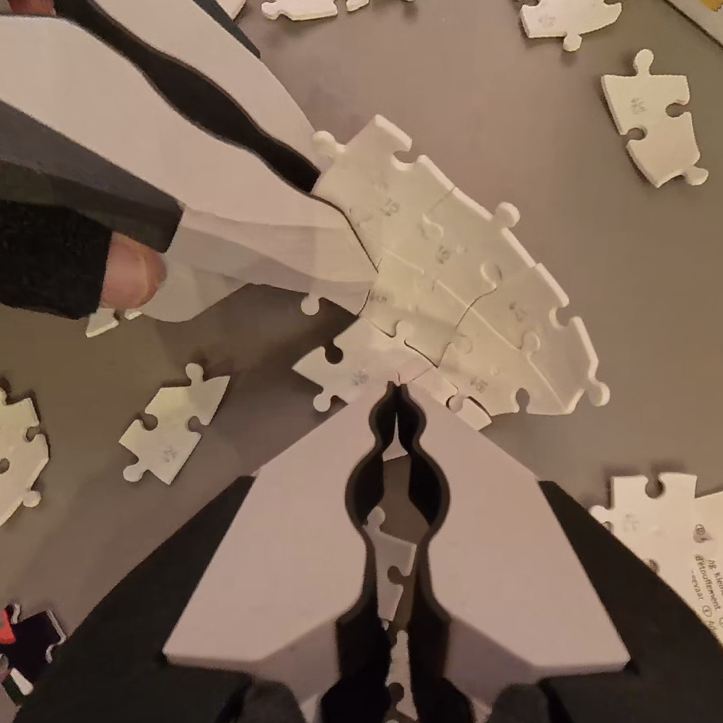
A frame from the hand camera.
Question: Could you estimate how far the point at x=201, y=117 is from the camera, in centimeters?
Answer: 13.2 cm

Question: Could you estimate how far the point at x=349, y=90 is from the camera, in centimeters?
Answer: 18.8 cm

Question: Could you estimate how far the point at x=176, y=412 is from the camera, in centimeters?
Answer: 16.8 cm

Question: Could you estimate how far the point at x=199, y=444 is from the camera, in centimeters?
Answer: 16.5 cm

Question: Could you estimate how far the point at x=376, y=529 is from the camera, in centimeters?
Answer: 14.4 cm

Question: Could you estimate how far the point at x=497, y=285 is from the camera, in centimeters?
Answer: 12.7 cm

